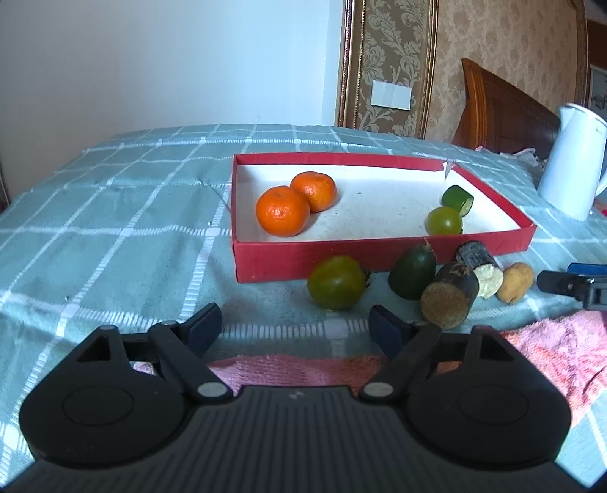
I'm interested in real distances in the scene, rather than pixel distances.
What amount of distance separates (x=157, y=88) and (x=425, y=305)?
90.8 cm

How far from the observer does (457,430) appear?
41 mm

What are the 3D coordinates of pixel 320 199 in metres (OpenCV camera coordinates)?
(0.024, -0.037, 0.261)

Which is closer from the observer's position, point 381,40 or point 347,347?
point 347,347

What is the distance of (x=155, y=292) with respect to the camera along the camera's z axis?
0.174m

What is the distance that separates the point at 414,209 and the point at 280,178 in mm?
164

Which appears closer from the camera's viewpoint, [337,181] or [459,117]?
[337,181]

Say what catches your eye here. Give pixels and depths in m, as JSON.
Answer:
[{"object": "bed", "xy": [114, 228], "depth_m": 0.237}, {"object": "box", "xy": [383, 262], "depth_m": 0.198}, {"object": "carved brown wooden headboard", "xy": [505, 110], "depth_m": 1.010}]

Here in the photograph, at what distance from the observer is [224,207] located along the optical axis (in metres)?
0.281

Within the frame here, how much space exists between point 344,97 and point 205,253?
78.5 centimetres

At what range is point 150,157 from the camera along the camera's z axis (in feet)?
1.363

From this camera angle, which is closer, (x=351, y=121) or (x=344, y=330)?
(x=344, y=330)

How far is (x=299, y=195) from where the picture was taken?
9.01 inches

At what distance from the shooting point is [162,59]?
664 millimetres

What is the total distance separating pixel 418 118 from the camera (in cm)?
94.3

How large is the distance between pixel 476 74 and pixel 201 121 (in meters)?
1.151

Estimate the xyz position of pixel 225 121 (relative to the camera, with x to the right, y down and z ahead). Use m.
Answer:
(-0.224, -0.382, 0.839)

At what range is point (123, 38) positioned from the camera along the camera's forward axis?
0.575 meters
